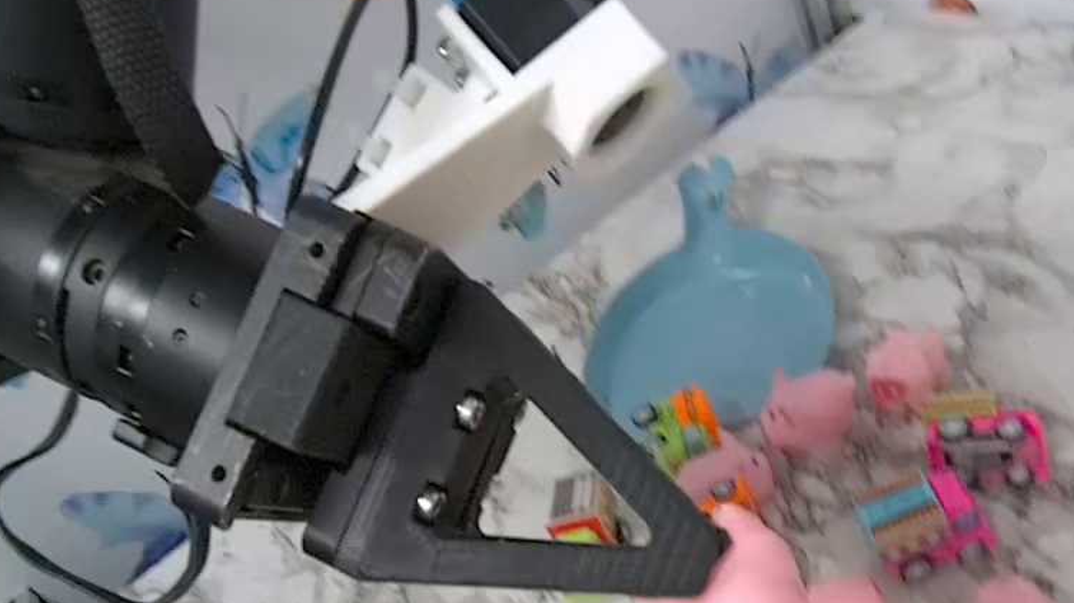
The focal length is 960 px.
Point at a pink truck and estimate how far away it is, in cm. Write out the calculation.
Pixel: (930, 527)
Endpoints: (874, 544), (977, 507)
Span in the image = sqrt((977 - 874)^2 + (544 - 507)^2) = 109 px
Physical span ≈ 4.2 cm
Distance from the camera = focal length * physical span / span in the image = 960 * 4.2 / 109 = 37.0 cm
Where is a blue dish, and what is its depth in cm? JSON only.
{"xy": [730, 313], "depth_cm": 55.2}
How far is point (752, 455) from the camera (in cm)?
44.9
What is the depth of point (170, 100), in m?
0.190
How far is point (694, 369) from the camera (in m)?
0.532
